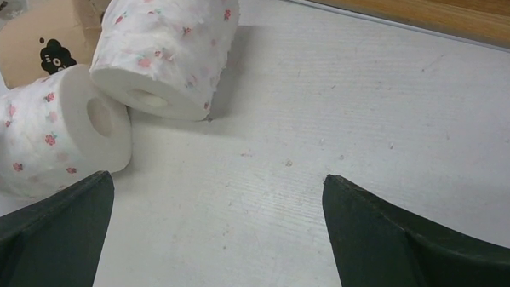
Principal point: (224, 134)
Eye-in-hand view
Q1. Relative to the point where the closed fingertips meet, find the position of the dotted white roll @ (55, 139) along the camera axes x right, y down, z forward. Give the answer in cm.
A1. (-14.2, -1.5, 16.8)

